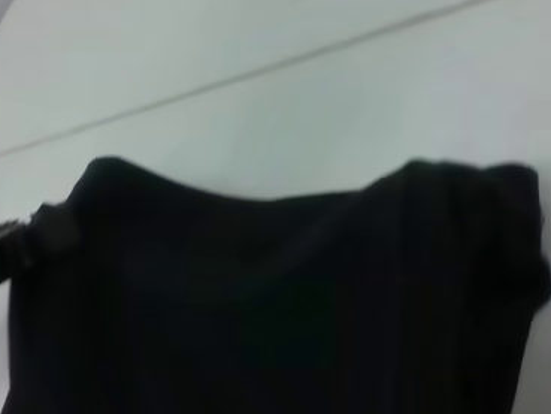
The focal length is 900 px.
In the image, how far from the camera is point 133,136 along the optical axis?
557 mm

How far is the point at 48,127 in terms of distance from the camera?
66.0 cm

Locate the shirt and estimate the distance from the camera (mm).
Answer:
(271, 350), 341 mm

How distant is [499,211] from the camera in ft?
1.03

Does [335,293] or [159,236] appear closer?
[335,293]

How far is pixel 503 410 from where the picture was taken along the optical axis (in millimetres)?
280

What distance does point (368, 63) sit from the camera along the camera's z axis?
43.3 centimetres

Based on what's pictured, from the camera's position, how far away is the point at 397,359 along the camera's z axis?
296mm

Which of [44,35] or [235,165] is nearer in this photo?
[235,165]

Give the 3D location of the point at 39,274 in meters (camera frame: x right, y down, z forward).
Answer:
(-0.113, 0.032, 0.433)

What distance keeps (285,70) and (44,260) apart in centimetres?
16.0

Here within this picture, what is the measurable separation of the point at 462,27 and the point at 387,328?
159 millimetres

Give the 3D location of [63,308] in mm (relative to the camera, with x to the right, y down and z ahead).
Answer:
(-97, 47, 417)

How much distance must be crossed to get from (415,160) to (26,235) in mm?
191

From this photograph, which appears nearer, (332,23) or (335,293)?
(335,293)

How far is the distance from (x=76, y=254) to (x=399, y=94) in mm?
171

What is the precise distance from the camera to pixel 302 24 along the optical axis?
496 millimetres

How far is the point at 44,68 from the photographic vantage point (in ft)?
2.43
